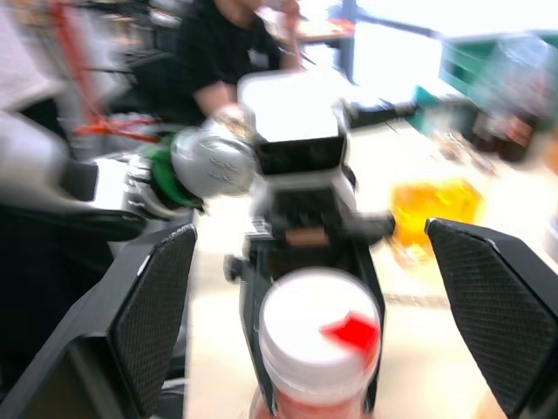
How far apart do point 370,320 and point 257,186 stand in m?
0.11

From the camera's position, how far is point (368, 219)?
0.544ft

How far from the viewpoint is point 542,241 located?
15.80 inches

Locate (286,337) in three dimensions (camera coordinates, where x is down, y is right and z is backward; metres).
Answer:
(0.031, 0.002, -0.081)

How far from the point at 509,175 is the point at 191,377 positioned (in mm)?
543

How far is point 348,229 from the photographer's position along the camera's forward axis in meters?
0.16

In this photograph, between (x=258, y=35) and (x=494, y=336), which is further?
(x=258, y=35)

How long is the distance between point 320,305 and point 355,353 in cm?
1.5

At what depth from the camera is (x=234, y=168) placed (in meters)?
0.26

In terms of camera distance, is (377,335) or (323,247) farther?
(323,247)

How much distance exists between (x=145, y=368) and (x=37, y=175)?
25.5 centimetres

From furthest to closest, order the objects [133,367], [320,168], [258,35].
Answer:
1. [258,35]
2. [320,168]
3. [133,367]

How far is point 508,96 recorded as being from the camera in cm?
51.2

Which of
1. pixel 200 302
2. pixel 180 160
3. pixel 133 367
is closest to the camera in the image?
pixel 133 367

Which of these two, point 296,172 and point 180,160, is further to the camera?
point 180,160

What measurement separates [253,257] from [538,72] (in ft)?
1.74

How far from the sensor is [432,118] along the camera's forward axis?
62.1 centimetres

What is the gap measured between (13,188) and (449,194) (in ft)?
1.23

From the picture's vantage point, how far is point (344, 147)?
0.15 m

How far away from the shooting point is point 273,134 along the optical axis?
0.15 m

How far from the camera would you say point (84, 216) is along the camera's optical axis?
0.939 ft

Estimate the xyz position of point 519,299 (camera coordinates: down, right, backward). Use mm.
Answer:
(18, 46, -65)

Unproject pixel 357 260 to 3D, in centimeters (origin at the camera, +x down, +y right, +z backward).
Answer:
(2.5, 3.6, -16.0)
